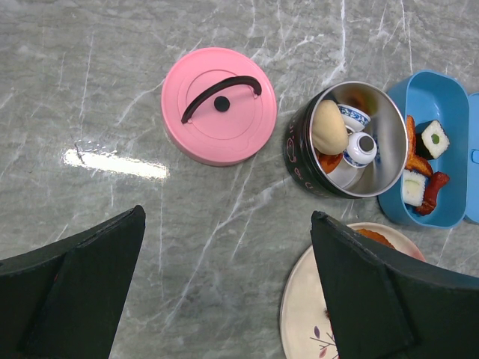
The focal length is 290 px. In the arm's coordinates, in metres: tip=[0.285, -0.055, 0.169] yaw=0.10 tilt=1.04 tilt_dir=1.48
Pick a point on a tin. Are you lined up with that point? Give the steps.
Tin: at (299, 149)
Spot straight below the gripper: (187, 217)
Error right in the picture ≈ 0.101 m
Error up in the picture ≈ 0.067 m
Picture right, in the arm's axes = (cos(yaw), sin(yaw)) = (cos(0.10), sin(0.10)) = (0.995, 0.100)
Picture up, in the arm's axes = (-sin(yaw), cos(yaw)) = (-0.100, 0.995)
Move = error right * picture right + error up * picture up = 0.101 * (0.995, 0.100) + 0.067 * (-0.100, 0.995) = (0.094, 0.077) m
Target = tip + move = (0.285, -0.055) + (0.094, 0.077) = (0.379, 0.022) m
Distance to move = sqrt(0.094^2 + 0.077^2) = 0.122 m
Lined up (within 0.02 m)? 0.122 >= 0.02, so no
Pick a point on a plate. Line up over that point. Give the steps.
Plate: at (299, 299)
Spot straight below the gripper: (187, 217)
Error right in the picture ≈ 0.122 m
Error up in the picture ≈ -0.087 m
Picture right, in the arm's axes = (cos(yaw), sin(yaw)) = (cos(0.10), sin(0.10)) = (0.995, 0.100)
Picture up, in the arm's axes = (-sin(yaw), cos(yaw)) = (-0.100, 0.995)
Move = error right * picture right + error up * picture up = 0.122 * (0.995, 0.100) + (-0.087) * (-0.100, 0.995) = (0.130, -0.074) m
Target = tip + move = (0.285, -0.055) + (0.130, -0.074) = (0.415, -0.129) m
Distance to move = sqrt(0.130^2 + (-0.074)^2) = 0.150 m
Lined up before moving (within 0.02 m)? 0.150 >= 0.02, so no
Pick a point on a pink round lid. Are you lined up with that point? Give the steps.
Pink round lid: at (220, 105)
Spot straight below the gripper: (187, 217)
Error right in the picture ≈ 0.028 m
Error up in the picture ≈ 0.115 m
Picture right, in the arm's axes = (cos(yaw), sin(yaw)) = (cos(0.10), sin(0.10)) = (0.995, 0.100)
Picture up, in the arm's axes = (-sin(yaw), cos(yaw)) = (-0.100, 0.995)
Move = error right * picture right + error up * picture up = 0.028 * (0.995, 0.100) + 0.115 * (-0.100, 0.995) = (0.016, 0.117) m
Target = tip + move = (0.285, -0.055) + (0.016, 0.117) = (0.301, 0.062) m
Distance to move = sqrt(0.016^2 + 0.117^2) = 0.118 m
Lined up (within 0.02 m)? 0.118 >= 0.02, so no
